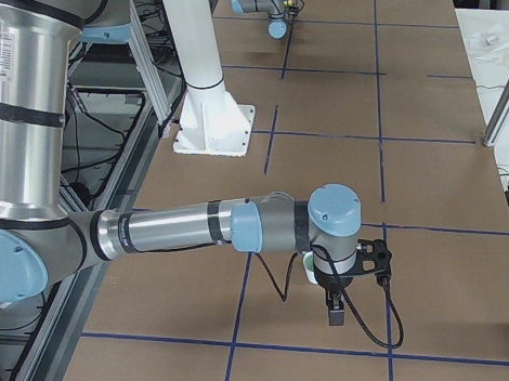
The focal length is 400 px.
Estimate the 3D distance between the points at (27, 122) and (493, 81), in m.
1.861
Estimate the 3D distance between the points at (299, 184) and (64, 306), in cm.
137.2
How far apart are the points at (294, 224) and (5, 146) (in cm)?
41.4
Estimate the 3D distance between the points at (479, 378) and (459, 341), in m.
0.097
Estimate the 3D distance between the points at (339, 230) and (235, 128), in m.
1.015
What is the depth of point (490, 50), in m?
1.940
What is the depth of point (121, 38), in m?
0.680
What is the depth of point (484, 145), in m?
1.421
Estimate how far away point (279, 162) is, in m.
1.390
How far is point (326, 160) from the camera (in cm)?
139.7
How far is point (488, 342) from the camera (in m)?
1.026
